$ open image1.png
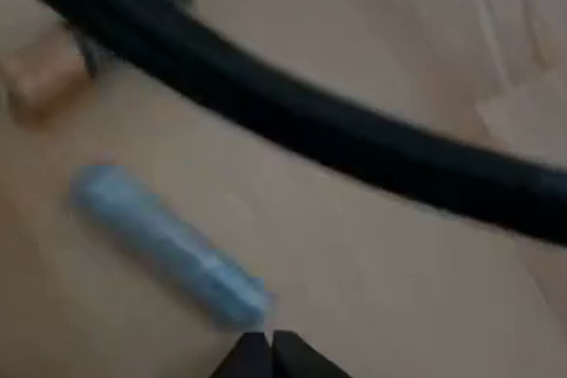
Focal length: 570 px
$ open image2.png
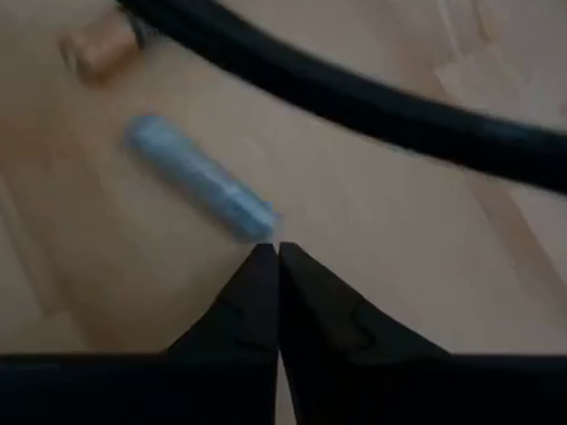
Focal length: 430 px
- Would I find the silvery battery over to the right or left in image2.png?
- left
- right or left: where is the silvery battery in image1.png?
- left
